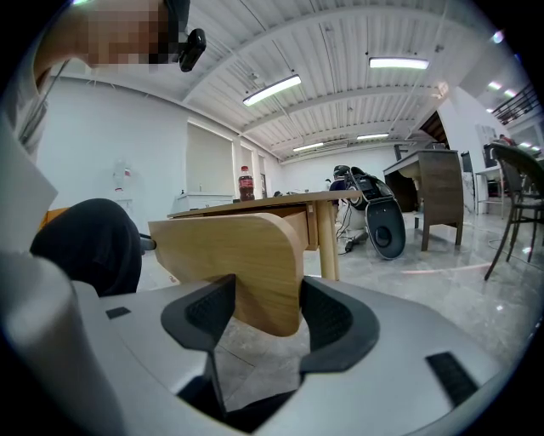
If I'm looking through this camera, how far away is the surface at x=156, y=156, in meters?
I'd estimate 1.655 meters.
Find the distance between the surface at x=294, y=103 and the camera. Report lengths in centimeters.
Maybe 257.2 centimeters.
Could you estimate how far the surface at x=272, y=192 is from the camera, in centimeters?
Around 530.8 centimeters.
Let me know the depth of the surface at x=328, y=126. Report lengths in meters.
Looks like 3.600 meters.
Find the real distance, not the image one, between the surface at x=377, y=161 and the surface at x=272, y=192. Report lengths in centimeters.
Just about 460.1 centimeters.
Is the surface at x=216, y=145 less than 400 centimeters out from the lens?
yes
